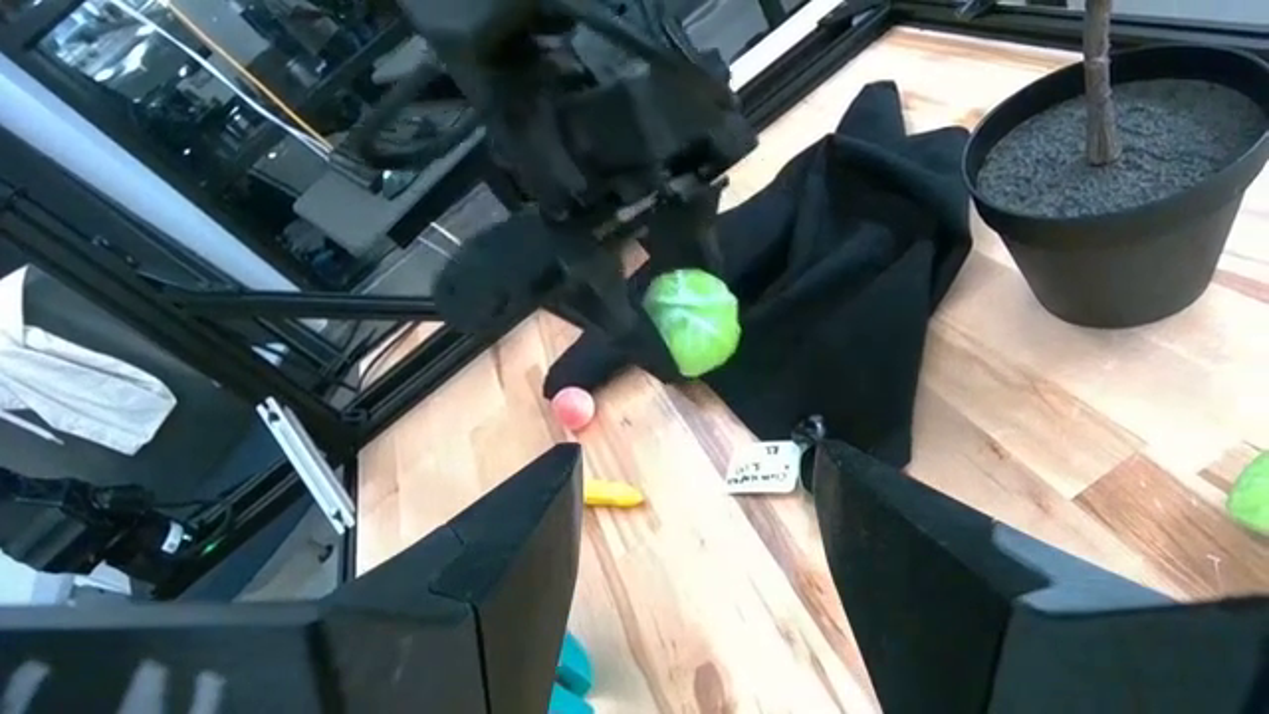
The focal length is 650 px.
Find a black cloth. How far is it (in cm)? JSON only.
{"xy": [843, 244], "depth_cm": 45.5}
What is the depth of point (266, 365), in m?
0.631
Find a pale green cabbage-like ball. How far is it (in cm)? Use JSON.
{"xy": [689, 300], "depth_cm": 30.8}
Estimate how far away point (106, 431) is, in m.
1.524
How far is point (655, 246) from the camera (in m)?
0.348
